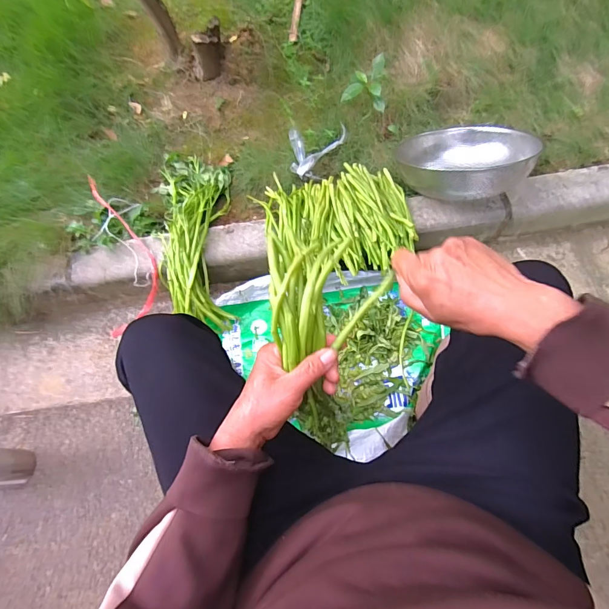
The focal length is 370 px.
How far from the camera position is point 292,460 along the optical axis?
43.9cm

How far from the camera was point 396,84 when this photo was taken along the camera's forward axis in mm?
1127

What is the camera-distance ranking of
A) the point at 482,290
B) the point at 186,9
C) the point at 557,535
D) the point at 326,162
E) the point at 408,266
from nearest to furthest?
the point at 482,290 → the point at 408,266 → the point at 557,535 → the point at 326,162 → the point at 186,9

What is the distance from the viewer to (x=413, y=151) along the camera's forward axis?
953 millimetres

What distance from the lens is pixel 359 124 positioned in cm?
102.9

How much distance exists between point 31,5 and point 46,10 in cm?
5.7

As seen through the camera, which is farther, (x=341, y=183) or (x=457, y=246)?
(x=341, y=183)

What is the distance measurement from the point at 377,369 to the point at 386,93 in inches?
31.86

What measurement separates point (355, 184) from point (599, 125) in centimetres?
73.6

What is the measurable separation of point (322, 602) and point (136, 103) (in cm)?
137.7

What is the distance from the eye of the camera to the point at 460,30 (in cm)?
117.7

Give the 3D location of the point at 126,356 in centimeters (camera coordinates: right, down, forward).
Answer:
(-22.0, 6.5, 46.3)

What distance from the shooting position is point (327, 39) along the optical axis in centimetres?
124.6

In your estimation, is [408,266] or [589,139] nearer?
[408,266]

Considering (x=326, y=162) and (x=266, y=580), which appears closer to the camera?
(x=266, y=580)

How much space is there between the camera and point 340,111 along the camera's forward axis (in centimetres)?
108.7

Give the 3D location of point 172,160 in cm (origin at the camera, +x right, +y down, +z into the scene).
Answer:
(-37.9, -41.2, 107.1)

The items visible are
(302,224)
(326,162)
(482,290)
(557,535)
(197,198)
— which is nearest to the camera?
(482,290)

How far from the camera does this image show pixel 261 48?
1261 mm

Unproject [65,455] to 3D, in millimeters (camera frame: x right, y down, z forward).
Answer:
(-557, 351, 869)

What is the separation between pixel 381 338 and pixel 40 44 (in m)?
1.379

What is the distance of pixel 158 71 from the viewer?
1.235 metres

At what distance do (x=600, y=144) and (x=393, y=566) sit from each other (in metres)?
1.212
